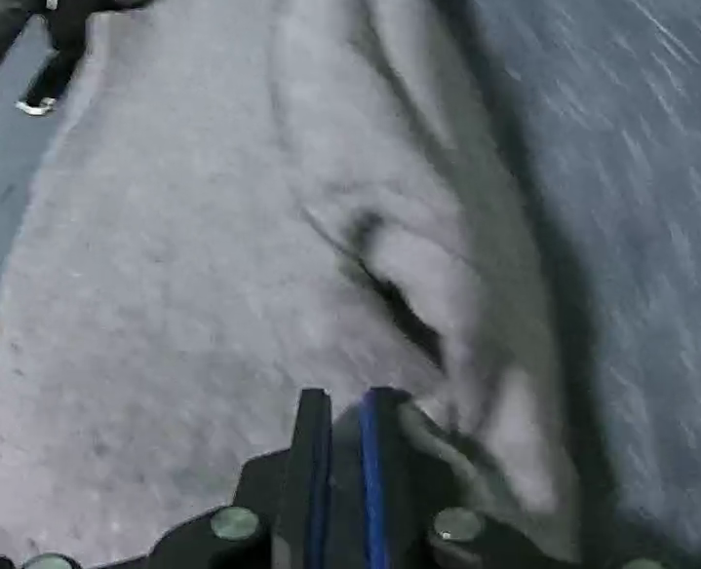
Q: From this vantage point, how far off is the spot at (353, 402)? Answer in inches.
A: Approximately 4.8in
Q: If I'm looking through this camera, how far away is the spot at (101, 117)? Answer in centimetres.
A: Approximately 25.4cm
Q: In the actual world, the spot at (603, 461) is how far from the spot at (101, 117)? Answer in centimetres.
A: Approximately 24.8cm
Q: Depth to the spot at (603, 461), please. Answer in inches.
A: Approximately 4.3in
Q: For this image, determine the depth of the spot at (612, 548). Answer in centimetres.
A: Approximately 9.9cm
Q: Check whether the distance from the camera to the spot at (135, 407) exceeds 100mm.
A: Yep
